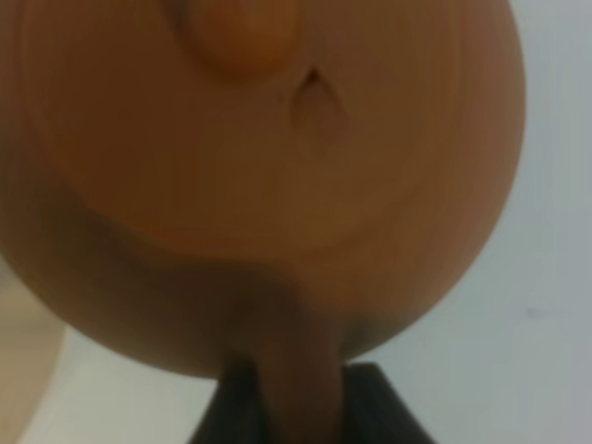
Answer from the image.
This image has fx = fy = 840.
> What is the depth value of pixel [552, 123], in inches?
About 12.8 in
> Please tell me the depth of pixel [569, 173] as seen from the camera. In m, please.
About 0.338 m
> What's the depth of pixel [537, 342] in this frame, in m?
About 0.376 m
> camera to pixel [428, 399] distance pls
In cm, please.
About 37.8 cm
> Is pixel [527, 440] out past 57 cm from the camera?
No
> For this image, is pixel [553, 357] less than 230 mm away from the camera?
No
